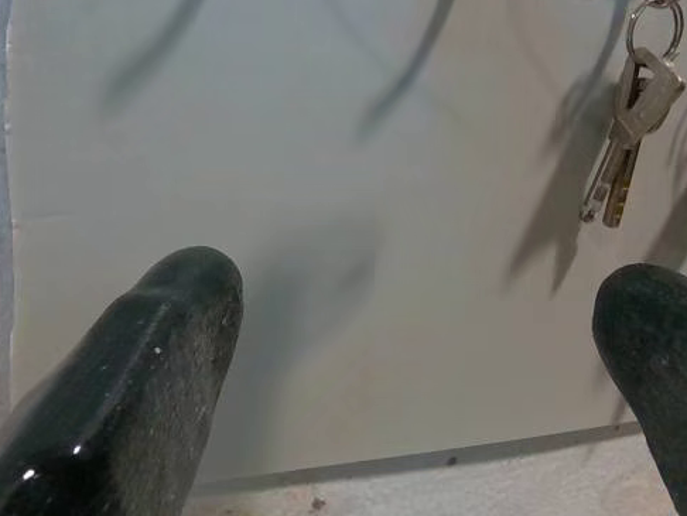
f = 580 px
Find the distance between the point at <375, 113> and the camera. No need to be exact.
16 cm

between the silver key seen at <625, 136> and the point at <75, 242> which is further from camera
the silver key seen at <625, 136>

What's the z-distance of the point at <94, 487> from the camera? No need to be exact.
6 cm

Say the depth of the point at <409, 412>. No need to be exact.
20 cm

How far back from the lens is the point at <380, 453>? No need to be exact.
21 cm

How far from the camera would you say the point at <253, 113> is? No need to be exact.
15 cm

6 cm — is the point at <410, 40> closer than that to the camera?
nope

